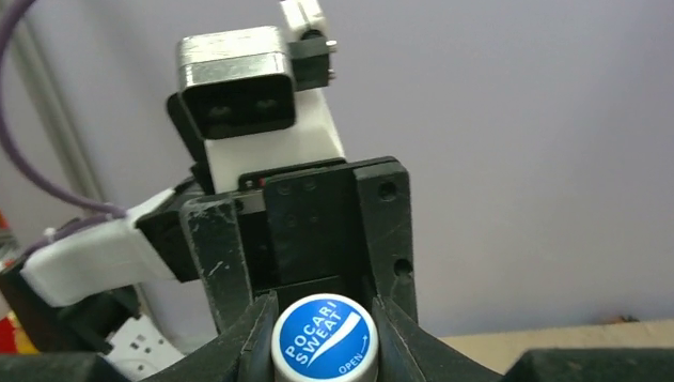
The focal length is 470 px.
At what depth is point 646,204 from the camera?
678 mm

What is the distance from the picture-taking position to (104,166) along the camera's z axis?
0.676m

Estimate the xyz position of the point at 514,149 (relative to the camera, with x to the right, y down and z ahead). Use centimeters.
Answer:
(24.5, -5.8, 64.3)

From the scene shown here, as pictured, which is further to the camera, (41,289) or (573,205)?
(573,205)

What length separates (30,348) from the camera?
634 millimetres

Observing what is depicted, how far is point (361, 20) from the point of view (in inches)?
22.36

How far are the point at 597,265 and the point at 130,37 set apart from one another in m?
0.760

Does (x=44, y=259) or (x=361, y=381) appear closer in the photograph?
(x=361, y=381)

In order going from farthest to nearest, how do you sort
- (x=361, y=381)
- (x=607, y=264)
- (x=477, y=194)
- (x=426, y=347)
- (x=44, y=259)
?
(x=607, y=264), (x=477, y=194), (x=44, y=259), (x=361, y=381), (x=426, y=347)

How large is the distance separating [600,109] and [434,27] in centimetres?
25.1

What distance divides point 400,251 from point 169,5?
0.505 metres

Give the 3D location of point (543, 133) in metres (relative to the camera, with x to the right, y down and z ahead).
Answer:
(0.280, -0.078, 0.629)

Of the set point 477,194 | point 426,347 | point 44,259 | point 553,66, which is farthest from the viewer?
point 477,194

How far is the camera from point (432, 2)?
21.86 inches

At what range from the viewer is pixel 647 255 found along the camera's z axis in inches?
28.32

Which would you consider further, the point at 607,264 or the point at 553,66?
the point at 607,264

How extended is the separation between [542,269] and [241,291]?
0.665m

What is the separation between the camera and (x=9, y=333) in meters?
0.670

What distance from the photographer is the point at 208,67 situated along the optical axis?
17.0 cm

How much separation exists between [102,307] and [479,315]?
58.6cm

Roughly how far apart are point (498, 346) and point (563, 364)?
2.633 feet

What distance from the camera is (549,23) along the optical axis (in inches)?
22.11

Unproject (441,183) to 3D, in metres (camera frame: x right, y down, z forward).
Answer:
(0.151, -0.011, 0.673)
